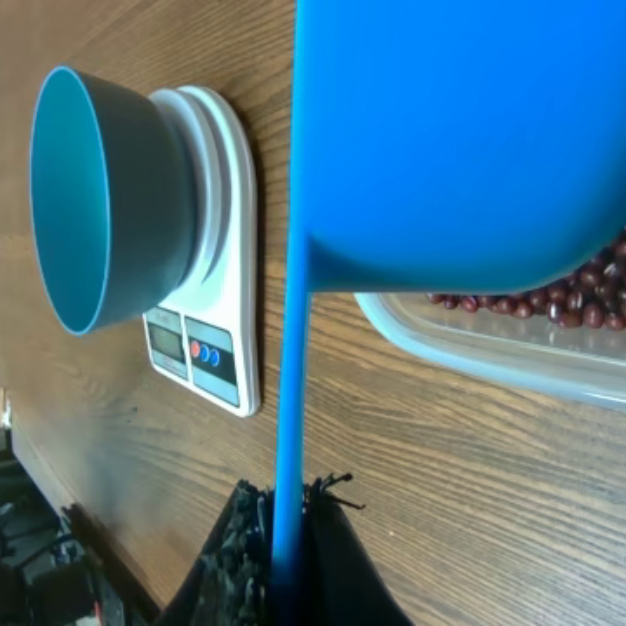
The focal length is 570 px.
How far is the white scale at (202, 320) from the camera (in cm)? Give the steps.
Physical size ≈ 21.6 cm
Edge pixels: (195, 87), (202, 395)
Size in the image = √((202 − 195)² + (395 − 87)²) = 308 px
Depth = focal length × physical size / size in the image = 570 × 21.6 / 308 = 40.0 cm
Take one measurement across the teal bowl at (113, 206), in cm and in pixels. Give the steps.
Physical size ≈ 13.8 cm
Edge pixels: (105, 82), (120, 320)
Size in the image = √((120 − 105)² + (320 − 82)²) = 238 px
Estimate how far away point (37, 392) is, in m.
0.902
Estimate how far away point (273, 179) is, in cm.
35.5
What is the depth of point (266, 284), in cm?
36.9
